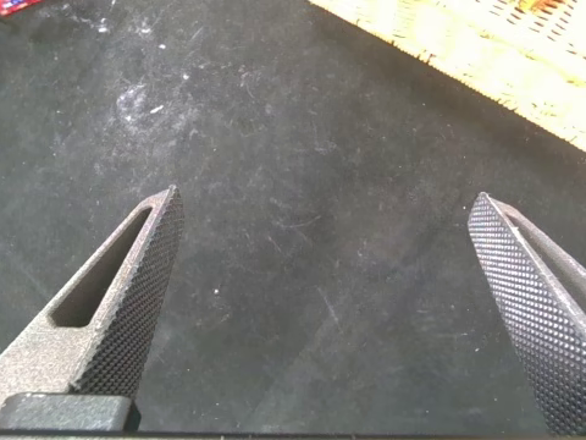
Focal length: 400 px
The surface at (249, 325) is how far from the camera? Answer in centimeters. 28.0 cm.
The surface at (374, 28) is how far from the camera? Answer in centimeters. 29.5 cm.
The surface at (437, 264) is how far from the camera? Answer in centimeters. 26.1 cm.
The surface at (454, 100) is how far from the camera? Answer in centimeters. 27.9 cm.
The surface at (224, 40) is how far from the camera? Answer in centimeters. 32.8 cm.
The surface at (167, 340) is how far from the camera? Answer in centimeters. 29.1 cm.
